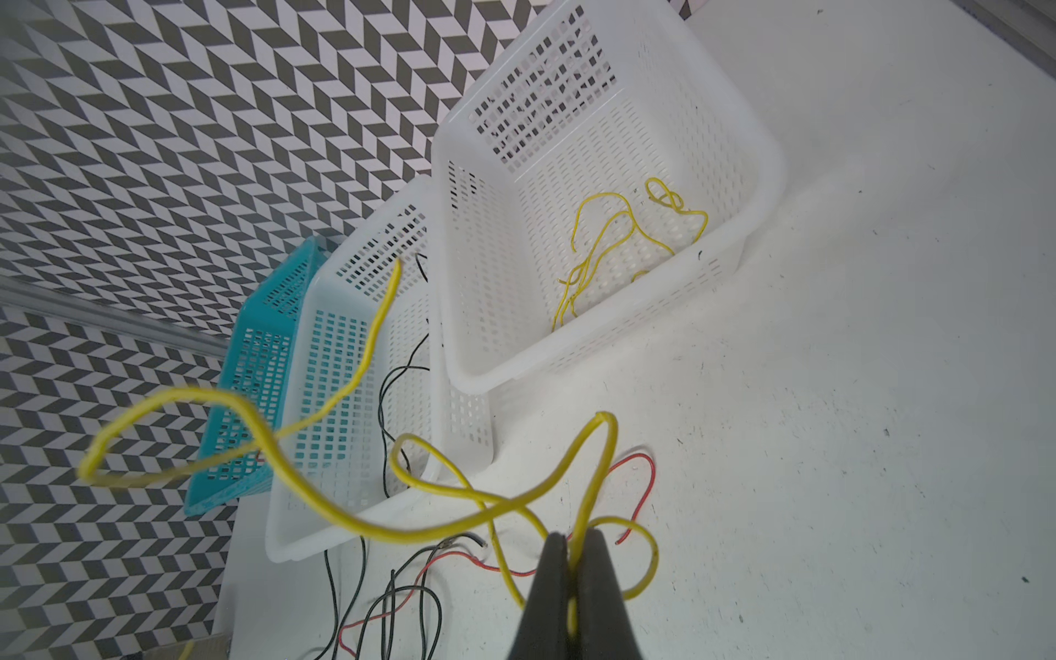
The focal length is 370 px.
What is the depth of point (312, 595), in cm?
49.3
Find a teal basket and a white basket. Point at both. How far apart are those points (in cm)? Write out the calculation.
Teal basket: pixel (265, 326), depth: about 70.2 cm
White basket: pixel (606, 104), depth: about 43.4 cm
Gap in the image plane: about 66.1 cm
Depth gap = 70.2 - 43.4 = 26.8 cm
Total distance = sqrt(gap in the image plane^2 + depth gap^2) = sqrt(66.1^2 + 26.8^2) = 71.3 cm
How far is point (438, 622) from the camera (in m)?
0.368
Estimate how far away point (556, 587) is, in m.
0.071
